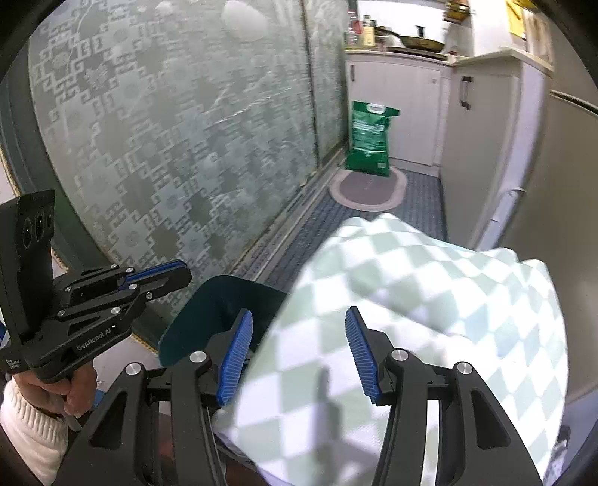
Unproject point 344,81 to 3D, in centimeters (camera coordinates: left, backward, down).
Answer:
(-28.5, -110.9, -105.4)

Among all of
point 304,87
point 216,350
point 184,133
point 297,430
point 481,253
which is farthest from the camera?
point 304,87

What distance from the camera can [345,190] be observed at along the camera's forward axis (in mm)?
1114

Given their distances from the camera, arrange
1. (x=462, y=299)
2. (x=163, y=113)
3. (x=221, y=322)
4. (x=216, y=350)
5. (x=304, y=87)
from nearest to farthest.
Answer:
(x=216, y=350) → (x=462, y=299) → (x=163, y=113) → (x=221, y=322) → (x=304, y=87)

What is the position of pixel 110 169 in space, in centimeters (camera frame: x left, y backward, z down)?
(29.7, -25.3, -13.0)

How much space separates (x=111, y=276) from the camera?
140mm

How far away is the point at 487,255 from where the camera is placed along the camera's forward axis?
193 mm

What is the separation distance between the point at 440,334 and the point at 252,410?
149 millimetres

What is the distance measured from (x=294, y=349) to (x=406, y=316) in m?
0.090

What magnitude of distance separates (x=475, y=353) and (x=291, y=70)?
0.847 m

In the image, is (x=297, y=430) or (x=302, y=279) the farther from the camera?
(x=302, y=279)

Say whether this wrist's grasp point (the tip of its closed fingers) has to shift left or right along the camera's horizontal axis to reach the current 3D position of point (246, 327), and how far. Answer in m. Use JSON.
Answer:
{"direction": "left", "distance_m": 0.027}

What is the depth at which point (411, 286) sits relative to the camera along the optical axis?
6.61 inches

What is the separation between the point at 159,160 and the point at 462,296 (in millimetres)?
474

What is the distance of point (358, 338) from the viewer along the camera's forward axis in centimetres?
9.6

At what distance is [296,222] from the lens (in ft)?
2.959

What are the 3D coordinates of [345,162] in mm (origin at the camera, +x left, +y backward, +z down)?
(-281, -1264, -528)

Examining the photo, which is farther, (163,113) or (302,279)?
(163,113)

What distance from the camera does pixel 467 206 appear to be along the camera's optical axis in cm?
55.2

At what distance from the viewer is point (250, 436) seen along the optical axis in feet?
0.349

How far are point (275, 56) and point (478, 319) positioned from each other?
767 mm

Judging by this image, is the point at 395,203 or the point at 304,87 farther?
the point at 395,203

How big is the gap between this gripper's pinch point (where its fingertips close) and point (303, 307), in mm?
41

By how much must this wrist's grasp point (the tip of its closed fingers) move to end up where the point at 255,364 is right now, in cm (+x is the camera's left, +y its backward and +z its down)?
(3.1, -1.6, 4.2)

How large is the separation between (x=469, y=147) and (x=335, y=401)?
81.8cm

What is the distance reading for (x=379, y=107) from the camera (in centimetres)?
103.8

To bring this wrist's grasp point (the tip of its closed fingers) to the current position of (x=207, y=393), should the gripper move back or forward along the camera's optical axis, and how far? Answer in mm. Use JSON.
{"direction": "back", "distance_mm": 69}
